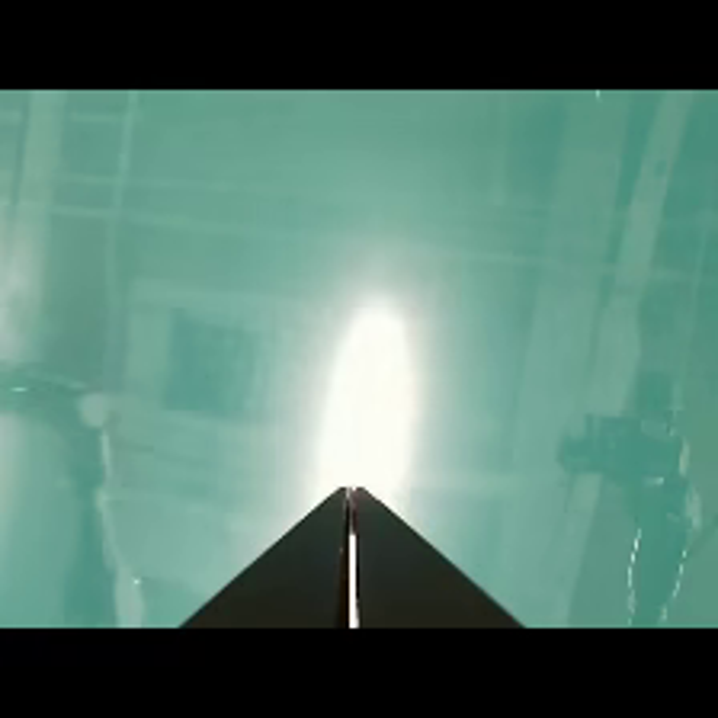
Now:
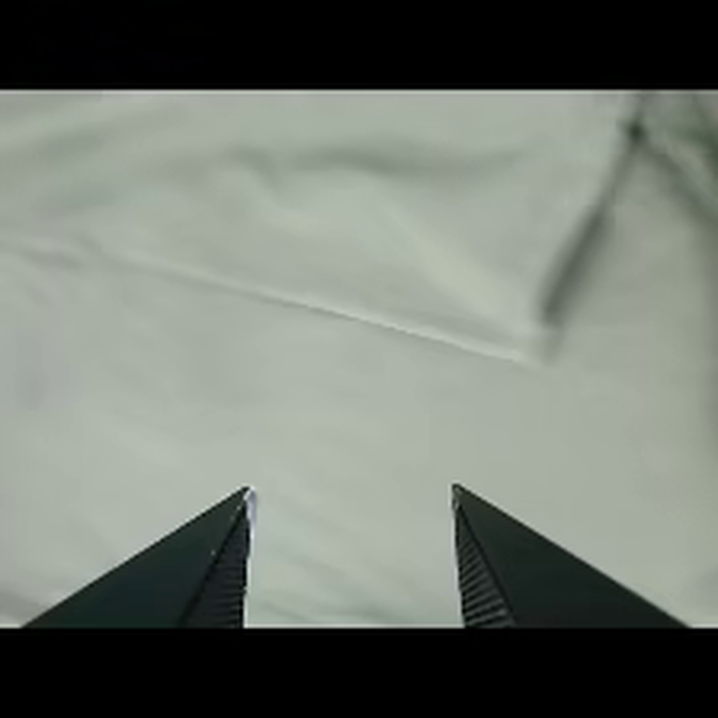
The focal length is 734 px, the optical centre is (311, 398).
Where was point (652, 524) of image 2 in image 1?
out of view
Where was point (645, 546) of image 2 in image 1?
out of view
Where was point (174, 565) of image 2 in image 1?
on the gripper
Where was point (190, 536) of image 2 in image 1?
on the gripper
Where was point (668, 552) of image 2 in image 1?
out of view
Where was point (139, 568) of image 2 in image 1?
on the gripper
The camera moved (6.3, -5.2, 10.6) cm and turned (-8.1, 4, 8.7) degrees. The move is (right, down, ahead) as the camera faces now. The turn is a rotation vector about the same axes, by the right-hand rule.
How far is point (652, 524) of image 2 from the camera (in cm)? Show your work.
Match in image 1: out of view, so can't triangulate
Depth ≈ 34.8 cm
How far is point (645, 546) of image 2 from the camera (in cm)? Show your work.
Match in image 1: out of view, so can't triangulate
Depth ≈ 35.1 cm
